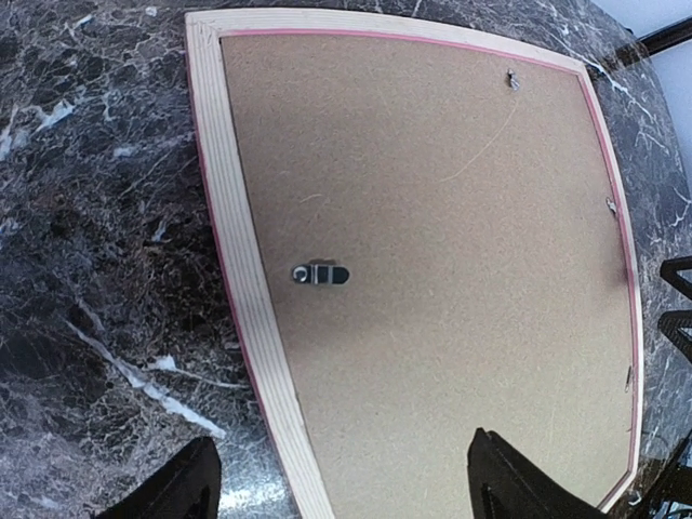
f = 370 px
the spot at pixel (108, 490) to the spot at pixel (96, 162) straight line (mm) = 147
measured depth of the spot at pixel (195, 362) (mm) = 146
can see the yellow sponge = No
can see the backing = Yes
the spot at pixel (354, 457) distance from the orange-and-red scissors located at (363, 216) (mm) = No orange-and-red scissors in view
